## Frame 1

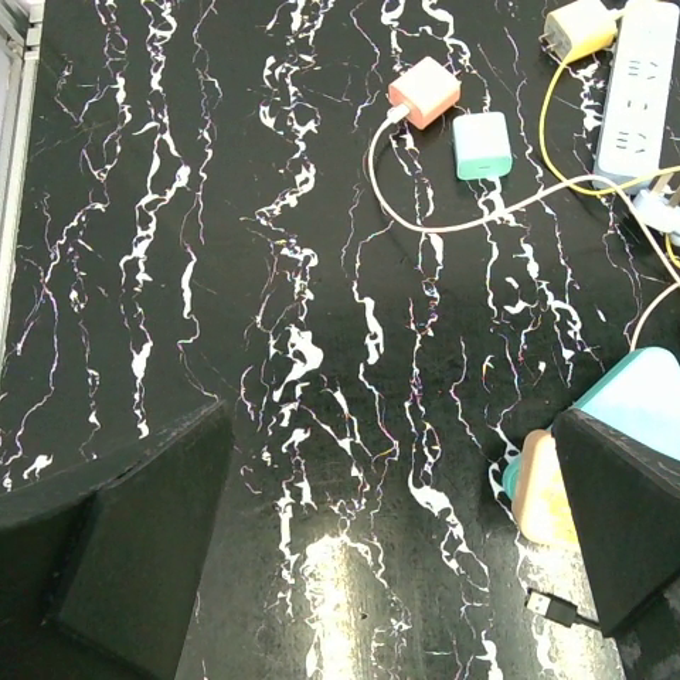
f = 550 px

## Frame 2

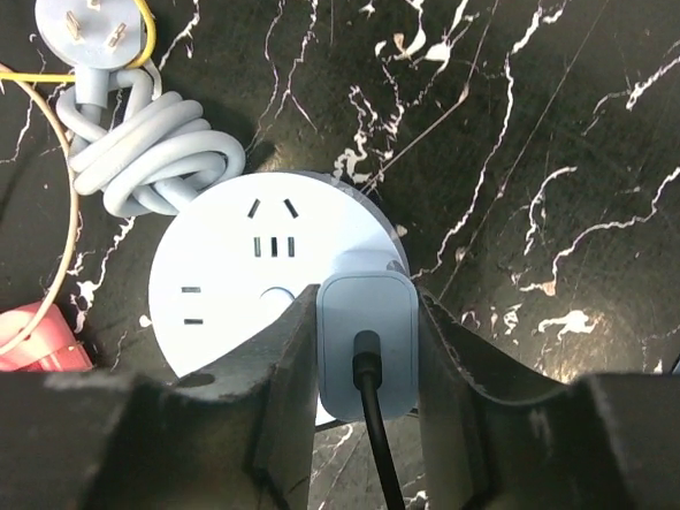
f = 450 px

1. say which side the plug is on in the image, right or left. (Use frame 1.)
right
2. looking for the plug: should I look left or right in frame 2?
left
